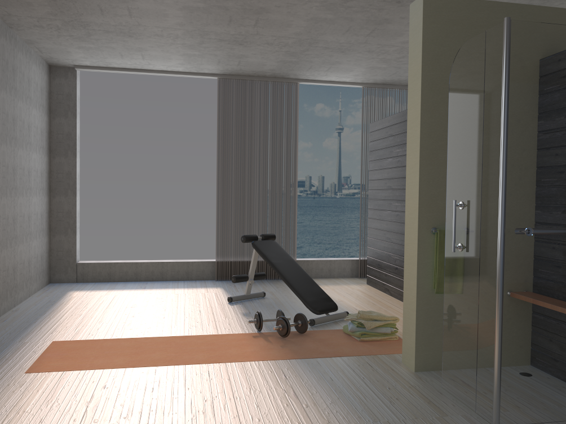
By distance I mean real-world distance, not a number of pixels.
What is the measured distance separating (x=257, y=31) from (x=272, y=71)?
5.14 ft

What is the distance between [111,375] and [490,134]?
2.69 meters

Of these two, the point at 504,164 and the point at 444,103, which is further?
the point at 444,103

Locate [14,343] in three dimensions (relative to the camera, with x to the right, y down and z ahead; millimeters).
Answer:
(-2081, 1017, 3885)

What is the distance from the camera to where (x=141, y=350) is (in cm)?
374

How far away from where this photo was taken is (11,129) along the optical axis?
4.94m

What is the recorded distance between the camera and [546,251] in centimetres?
255

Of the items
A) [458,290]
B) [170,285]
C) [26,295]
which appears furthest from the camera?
[170,285]

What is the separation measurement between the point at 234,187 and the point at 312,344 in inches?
129

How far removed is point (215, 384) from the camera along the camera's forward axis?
3091mm

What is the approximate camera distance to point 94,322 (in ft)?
14.9

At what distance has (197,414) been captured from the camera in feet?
8.76

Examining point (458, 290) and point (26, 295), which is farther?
point (26, 295)

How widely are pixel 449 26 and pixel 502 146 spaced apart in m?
1.23

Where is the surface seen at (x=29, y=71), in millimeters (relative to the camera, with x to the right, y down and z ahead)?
(-2780, -1543, 5481)

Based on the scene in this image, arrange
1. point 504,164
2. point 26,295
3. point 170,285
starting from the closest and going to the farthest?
point 504,164 < point 26,295 < point 170,285

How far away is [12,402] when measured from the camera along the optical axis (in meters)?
2.79

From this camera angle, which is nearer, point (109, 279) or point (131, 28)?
point (131, 28)

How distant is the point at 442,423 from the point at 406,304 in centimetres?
99

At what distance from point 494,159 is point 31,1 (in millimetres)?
3871

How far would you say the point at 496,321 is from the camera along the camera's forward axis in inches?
99.3

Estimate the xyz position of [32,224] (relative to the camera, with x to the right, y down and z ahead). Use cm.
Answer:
(-283, 14, 568)

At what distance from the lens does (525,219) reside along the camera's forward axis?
2.52 metres
